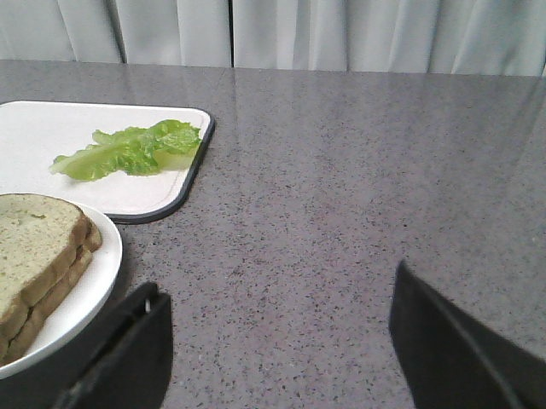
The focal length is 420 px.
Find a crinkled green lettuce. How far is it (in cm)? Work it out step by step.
Location: (135, 151)
Edge pixels: (53, 164), (199, 140)
Apparent size = √((199 - 53)² + (164 - 140)²) = 148 px
Actual size ≈ 15.2 cm
Distance = focal length · actual size / apparent size = 420 · 15.2 / 148 = 43.1 cm
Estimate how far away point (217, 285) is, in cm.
34.3
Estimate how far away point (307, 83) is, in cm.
69.8
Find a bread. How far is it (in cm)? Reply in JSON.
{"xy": [48, 238], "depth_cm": 32.5}
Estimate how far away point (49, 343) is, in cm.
27.7
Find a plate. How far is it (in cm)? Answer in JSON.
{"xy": [78, 308], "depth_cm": 31.4}
